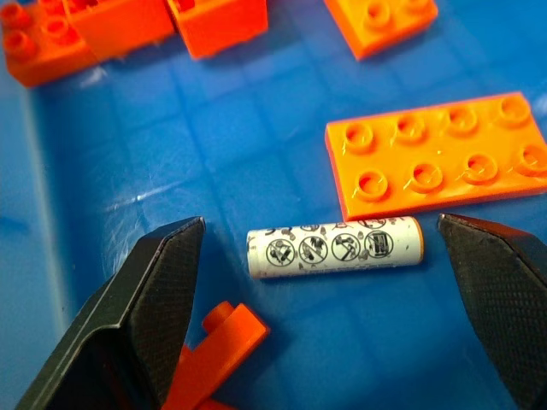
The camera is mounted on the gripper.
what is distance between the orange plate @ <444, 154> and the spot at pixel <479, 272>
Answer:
3.8 cm.
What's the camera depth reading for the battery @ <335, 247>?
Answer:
9.3 cm.
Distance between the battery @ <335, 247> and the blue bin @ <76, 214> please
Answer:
8.3 cm.
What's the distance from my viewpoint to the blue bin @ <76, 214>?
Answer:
11.0 cm.
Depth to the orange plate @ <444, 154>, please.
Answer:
10.2 cm.
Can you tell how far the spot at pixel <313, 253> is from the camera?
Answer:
9.3 cm.
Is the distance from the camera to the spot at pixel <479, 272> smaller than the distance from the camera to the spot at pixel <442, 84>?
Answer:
Yes.
